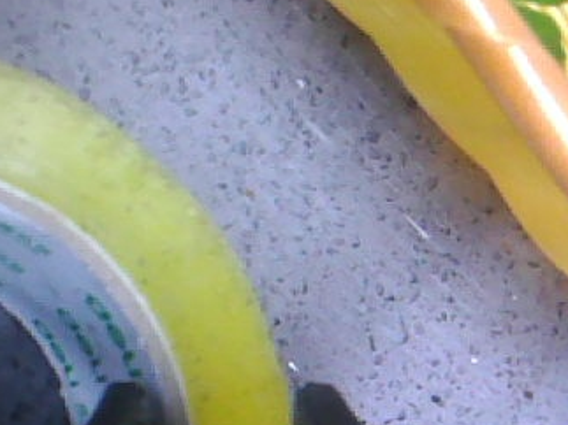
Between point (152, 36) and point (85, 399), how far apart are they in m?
0.074

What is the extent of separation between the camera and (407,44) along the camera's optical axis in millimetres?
160

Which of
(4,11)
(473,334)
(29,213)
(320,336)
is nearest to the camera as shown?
(29,213)

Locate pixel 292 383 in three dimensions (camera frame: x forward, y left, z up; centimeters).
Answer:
(17.4, -0.2, -3.4)

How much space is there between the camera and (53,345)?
140mm

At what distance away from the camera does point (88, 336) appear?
123 millimetres

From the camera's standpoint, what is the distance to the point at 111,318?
11.5 centimetres

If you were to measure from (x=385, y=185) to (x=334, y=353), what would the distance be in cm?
4.1

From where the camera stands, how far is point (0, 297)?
0.143 metres

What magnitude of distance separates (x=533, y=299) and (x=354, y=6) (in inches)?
3.50

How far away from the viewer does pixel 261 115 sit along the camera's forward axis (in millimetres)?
183

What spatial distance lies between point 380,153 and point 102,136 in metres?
0.095

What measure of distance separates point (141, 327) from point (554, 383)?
0.131 m

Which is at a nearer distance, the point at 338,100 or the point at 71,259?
the point at 71,259

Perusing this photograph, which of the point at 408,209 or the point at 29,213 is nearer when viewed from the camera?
the point at 29,213

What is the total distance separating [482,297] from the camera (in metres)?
0.204

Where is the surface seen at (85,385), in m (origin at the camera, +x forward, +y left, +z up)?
(0.137, 0.032, -0.028)

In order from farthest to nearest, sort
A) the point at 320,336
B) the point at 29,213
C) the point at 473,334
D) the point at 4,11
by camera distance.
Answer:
1. the point at 473,334
2. the point at 320,336
3. the point at 4,11
4. the point at 29,213

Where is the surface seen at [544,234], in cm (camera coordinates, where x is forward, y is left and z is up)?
(17.3, -5.0, -0.4)

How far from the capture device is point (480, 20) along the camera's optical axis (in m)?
0.137

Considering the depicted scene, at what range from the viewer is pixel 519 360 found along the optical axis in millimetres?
206

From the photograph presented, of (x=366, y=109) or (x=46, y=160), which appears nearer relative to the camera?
(x=46, y=160)

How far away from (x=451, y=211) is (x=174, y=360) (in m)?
0.108
